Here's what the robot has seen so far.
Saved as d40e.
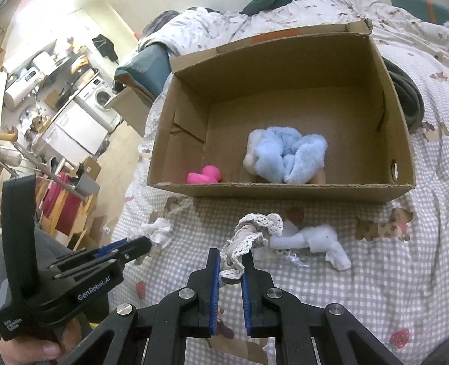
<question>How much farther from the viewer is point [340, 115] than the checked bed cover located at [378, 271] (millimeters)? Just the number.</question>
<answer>108</answer>
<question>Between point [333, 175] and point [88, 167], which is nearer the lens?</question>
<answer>point [333, 175]</answer>
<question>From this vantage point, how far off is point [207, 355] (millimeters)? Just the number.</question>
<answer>159</answer>
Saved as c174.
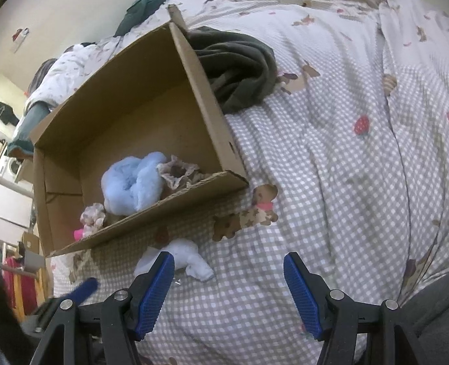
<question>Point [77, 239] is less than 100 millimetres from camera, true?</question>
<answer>No</answer>
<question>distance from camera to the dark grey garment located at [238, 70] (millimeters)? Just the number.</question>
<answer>242</answer>
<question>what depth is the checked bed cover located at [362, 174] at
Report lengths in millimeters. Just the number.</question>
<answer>145</answer>
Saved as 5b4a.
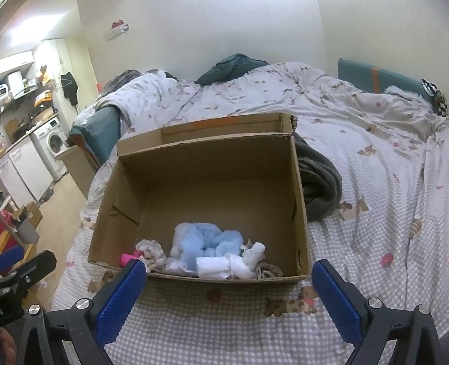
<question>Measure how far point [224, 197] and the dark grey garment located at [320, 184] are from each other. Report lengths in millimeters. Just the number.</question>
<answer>164</answer>
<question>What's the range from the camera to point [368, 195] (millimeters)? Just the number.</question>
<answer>308</answer>
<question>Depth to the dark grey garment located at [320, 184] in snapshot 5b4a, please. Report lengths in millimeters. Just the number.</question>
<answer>305</answer>
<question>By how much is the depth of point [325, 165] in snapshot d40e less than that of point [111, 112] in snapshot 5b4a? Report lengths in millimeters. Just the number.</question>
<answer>451</answer>
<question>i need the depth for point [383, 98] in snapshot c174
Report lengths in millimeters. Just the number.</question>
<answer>161</answer>
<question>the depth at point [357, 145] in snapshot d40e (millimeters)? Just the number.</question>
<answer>215</answer>
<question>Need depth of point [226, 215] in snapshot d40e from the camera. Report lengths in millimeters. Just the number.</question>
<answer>264</answer>
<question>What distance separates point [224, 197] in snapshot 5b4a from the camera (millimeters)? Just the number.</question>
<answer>343</answer>
